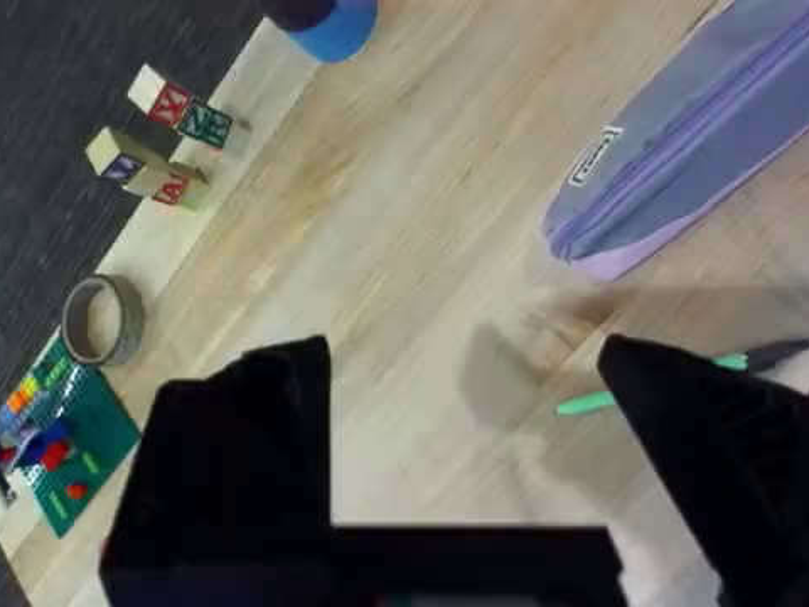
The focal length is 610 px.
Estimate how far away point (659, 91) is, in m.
0.34
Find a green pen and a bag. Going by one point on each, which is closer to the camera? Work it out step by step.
Green pen: pixel (587, 403), depth: about 41.0 cm
Bag: pixel (703, 137), depth: about 31.2 cm
Depths: 31.2 < 41.0
Closer to the camera: bag
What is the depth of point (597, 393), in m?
0.41
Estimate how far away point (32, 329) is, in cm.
207.7
